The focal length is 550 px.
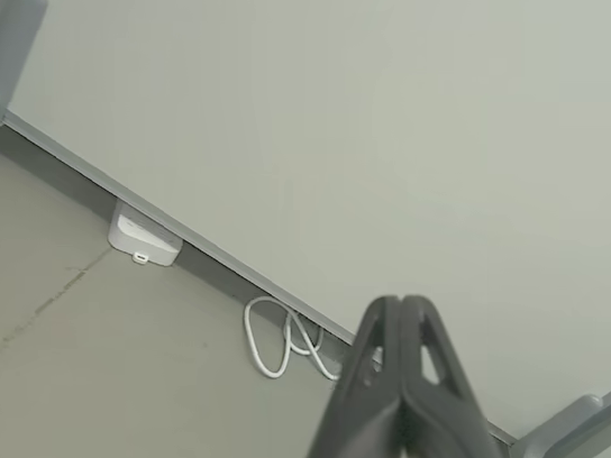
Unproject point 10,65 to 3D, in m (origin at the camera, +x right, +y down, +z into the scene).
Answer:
(-0.348, -0.195, 0.745)

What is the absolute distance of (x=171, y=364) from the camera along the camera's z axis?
732 mm

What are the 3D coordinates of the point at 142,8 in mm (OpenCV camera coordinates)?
(-180, -250, 685)

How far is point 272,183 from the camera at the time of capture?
0.75m

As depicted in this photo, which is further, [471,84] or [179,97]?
[179,97]

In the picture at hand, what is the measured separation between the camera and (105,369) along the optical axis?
67.7cm

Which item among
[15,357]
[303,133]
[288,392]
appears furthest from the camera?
[288,392]

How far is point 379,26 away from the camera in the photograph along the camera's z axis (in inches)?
24.90

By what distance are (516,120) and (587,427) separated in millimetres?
564

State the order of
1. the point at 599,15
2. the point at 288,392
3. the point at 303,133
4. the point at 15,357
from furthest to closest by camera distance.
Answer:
the point at 288,392, the point at 303,133, the point at 15,357, the point at 599,15

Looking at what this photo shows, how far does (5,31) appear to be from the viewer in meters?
0.72

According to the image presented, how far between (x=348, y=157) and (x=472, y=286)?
0.843 feet

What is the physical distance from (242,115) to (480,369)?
0.52 metres

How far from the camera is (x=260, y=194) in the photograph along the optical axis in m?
0.77

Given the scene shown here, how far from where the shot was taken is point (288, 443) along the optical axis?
2.414 ft

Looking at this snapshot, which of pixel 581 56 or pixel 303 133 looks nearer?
pixel 581 56

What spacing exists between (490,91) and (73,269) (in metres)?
0.57

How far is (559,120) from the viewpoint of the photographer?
0.63 m

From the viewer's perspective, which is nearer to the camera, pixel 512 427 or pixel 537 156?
pixel 537 156

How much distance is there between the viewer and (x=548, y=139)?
25.34 inches

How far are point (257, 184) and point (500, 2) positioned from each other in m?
0.37

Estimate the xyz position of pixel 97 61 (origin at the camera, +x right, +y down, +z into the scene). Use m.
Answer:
(-0.243, -0.200, 0.728)

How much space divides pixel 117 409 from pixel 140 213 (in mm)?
299
